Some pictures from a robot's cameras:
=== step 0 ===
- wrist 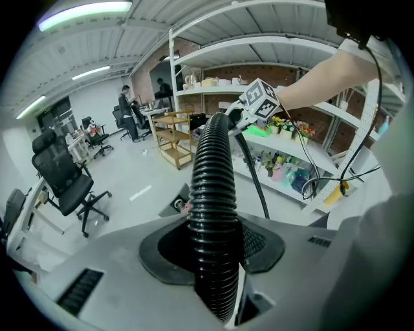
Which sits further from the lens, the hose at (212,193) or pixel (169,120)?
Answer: pixel (169,120)
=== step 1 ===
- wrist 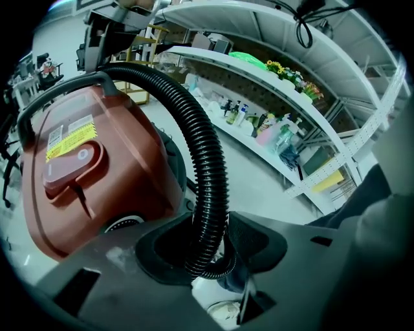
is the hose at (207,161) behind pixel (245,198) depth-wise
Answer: no
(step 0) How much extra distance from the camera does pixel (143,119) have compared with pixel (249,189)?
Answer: 108.7 cm
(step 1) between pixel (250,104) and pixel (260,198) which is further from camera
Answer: pixel (250,104)
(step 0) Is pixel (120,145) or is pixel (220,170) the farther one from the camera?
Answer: pixel (120,145)
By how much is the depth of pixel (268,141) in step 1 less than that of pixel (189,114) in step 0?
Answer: 47.4 cm
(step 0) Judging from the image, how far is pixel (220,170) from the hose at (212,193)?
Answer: 2.3 cm
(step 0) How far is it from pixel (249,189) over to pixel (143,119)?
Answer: 294.0 cm
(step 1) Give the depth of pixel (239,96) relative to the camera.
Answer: 104.4 cm
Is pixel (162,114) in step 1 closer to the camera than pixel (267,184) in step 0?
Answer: yes
